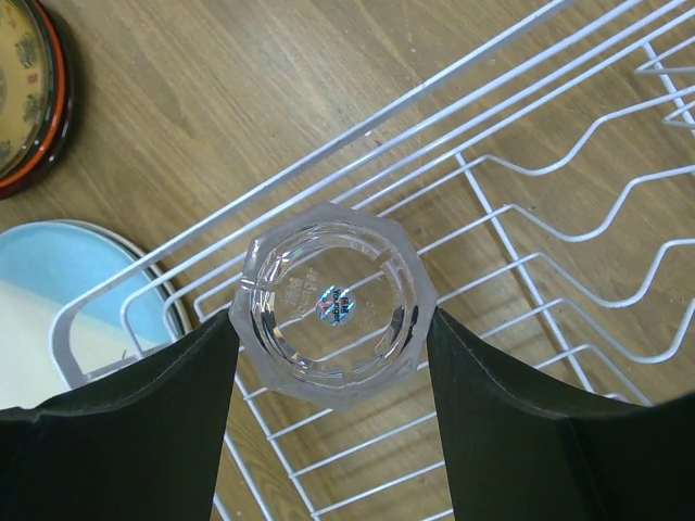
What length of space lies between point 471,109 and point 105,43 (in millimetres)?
266

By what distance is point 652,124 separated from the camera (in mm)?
245

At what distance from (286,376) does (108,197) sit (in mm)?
251

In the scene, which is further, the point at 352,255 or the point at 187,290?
the point at 187,290

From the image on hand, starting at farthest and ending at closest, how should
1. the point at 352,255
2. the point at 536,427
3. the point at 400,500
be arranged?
the point at 400,500, the point at 352,255, the point at 536,427

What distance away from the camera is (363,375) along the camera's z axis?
14.5 cm

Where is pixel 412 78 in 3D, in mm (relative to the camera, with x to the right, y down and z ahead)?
(39, -117, 269)

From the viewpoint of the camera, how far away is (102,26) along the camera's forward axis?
1.010 ft

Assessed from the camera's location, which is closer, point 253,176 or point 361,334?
point 361,334

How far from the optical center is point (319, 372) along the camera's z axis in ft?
0.478

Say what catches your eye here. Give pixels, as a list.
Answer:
- clear glass (326,271)

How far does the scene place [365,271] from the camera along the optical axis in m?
0.141

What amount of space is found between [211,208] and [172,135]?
0.199 ft

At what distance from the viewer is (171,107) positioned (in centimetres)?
30.2

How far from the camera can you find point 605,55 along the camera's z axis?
0.247 meters

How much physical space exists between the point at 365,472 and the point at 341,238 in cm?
21.7

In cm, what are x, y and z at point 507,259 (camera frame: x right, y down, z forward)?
(9.8, -0.2, 26.6)

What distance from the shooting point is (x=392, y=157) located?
0.275 metres
